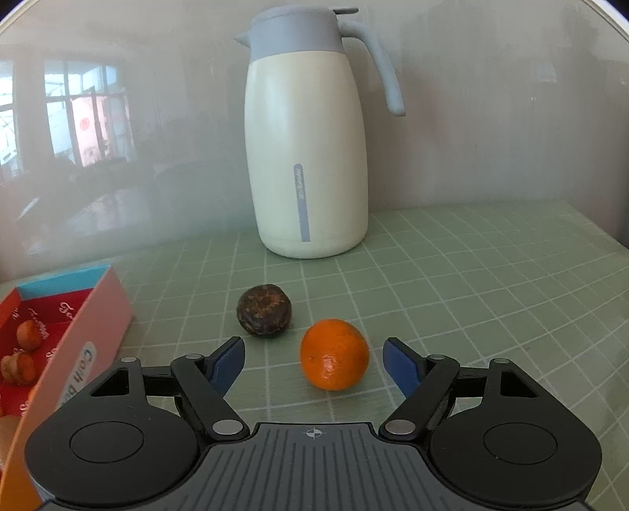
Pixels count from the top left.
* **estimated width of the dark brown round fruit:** 4 cm.
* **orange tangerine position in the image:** 334,353
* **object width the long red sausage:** Not found.
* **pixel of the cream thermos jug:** 307,157
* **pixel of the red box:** 94,326
